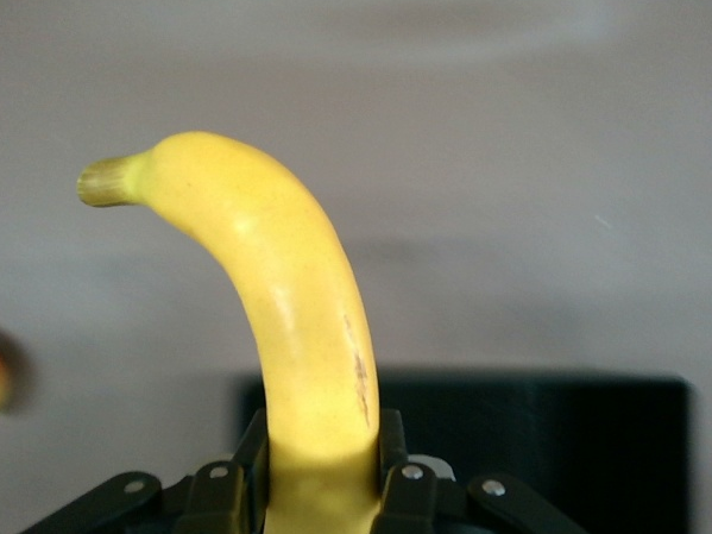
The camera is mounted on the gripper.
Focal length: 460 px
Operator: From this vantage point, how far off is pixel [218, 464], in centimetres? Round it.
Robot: Roughly 12 centimetres.
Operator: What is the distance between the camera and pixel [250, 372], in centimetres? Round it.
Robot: Roughly 40 centimetres.
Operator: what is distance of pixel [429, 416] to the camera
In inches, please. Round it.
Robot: Roughly 16 inches.
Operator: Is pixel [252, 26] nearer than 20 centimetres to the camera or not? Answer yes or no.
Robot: No.
